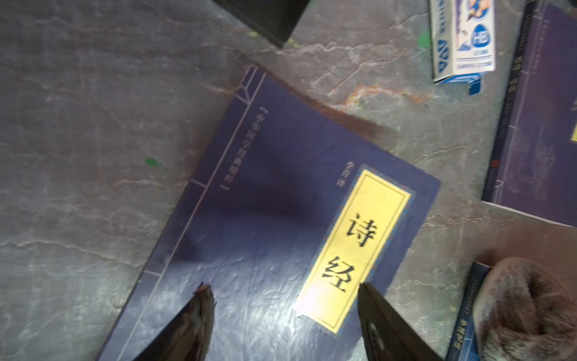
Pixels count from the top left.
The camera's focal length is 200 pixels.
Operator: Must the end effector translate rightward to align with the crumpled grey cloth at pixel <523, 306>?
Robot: Yes.
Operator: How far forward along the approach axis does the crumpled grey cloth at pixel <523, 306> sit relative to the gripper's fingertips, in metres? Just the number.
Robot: 0.059
